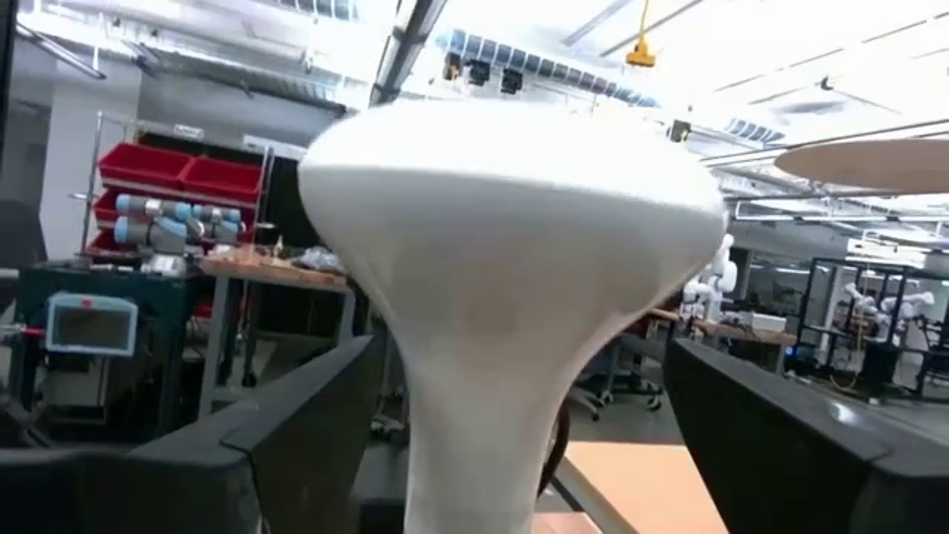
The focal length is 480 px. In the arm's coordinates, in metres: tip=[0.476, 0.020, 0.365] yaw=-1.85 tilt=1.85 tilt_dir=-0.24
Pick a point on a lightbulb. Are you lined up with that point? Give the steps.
Lightbulb: pixel (504, 236)
Where the gripper would land if lowered straight down: (510, 426)
Error right in the picture ≈ -0.010 m
Error up in the picture ≈ -0.020 m, after correcting for the viewing angle (in raw pixels, the point is above the landing spot)
Picture right, in the arm's axes = (cos(yaw), sin(yaw)) = (cos(-1.85), sin(-1.85)) = (-0.276, -0.961)
Picture up, in the arm's axes = (-sin(yaw), cos(yaw)) = (0.961, -0.276)
Move = error right * picture right + error up * picture up = -0.010 * (-0.276, -0.961) + (-0.020) * (0.961, -0.276) = (-0.016, 0.015) m
Goal = tip + move = (0.476, 0.020) + (-0.016, 0.015) = (0.460, 0.035) m
Length of the move = sqrt((-0.016)^2 + 0.015^2) = 0.022 m
Lined up (within 0.02 m)? 0.022 >= 0.02, so no
